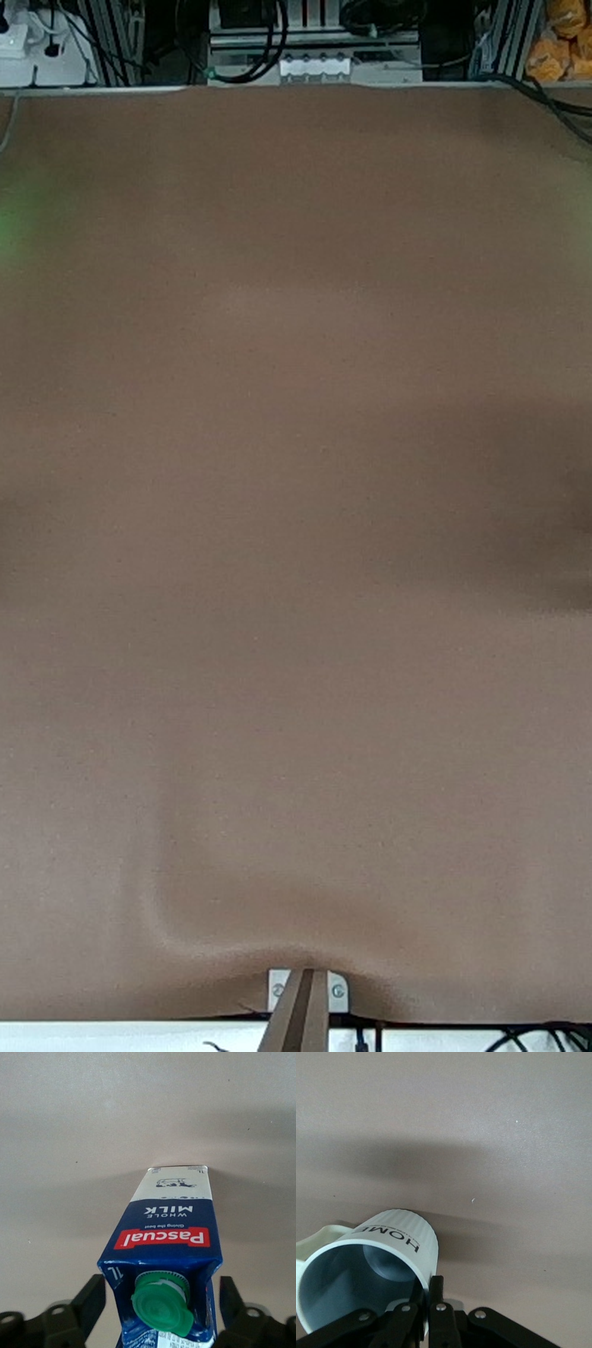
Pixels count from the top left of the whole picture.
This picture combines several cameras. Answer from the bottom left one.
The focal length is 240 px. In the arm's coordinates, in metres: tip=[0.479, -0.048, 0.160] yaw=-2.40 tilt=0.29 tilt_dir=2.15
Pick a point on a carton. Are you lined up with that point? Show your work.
Carton: pixel (169, 1225)
Spot straight below the gripper: (162, 1293)
Error right in the picture ≈ 0.006 m
Error up in the picture ≈ 0.045 m
Picture right, in the arm's axes = (cos(yaw), sin(yaw)) = (cos(-2.40), sin(-2.40)) = (-0.737, -0.675)
Picture up, in the arm's axes = (-sin(yaw), cos(yaw)) = (0.675, -0.737)
Move = error right × picture right + error up × picture up = 0.006 × (-0.737, -0.675) + 0.045 × (0.675, -0.737) = (0.026, -0.037) m
Goal = tip + move = (0.479, -0.048) + (0.026, -0.037) = (0.505, -0.085) m
Distance to move = √(0.026² + (-0.037)²) = 0.045 m
Lined up (within 0.02 m)? 0.045 ≥ 0.02, so no
